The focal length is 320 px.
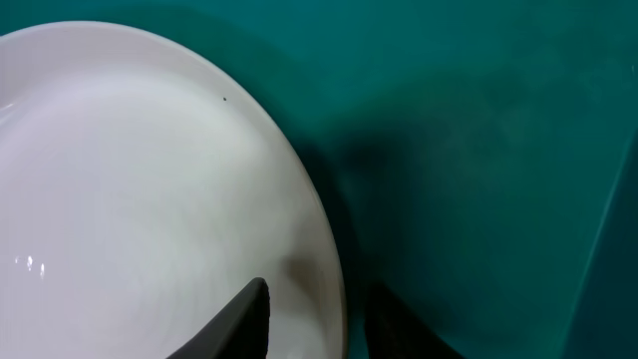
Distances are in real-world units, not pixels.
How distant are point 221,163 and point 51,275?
0.089 m

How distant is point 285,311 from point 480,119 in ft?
0.303

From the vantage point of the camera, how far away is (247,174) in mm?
114

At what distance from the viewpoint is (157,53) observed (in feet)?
0.380

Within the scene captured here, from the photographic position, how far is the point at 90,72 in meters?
0.122

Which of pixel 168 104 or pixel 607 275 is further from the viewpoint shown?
pixel 168 104

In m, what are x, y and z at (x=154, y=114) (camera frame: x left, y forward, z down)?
(0.061, 0.120, -0.024)

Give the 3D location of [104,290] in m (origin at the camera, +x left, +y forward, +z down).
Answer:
(0.084, 0.127, 0.044)

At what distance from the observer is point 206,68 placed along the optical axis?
0.113m

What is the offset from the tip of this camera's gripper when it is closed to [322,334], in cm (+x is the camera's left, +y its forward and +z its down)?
(-0.2, 1.5, 1.8)

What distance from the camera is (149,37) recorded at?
114 mm

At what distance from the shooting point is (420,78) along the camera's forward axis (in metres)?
0.109

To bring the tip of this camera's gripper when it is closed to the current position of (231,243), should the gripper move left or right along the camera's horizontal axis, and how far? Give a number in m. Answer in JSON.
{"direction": "left", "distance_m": 0.030}

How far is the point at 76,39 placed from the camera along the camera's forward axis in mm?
116

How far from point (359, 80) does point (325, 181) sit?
3.7 cm

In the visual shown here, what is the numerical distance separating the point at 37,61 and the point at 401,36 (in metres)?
0.133

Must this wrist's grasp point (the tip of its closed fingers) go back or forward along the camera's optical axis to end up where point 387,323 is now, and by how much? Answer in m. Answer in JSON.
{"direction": "back", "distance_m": 0.025}

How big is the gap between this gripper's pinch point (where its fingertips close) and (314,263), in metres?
0.016

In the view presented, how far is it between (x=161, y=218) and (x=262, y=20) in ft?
0.273

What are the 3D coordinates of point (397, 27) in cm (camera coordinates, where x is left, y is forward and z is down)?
(-2.8, 11.0, -5.2)

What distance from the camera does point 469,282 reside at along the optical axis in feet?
0.345

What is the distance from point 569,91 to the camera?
0.330ft

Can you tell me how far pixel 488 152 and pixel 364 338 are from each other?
0.247 ft
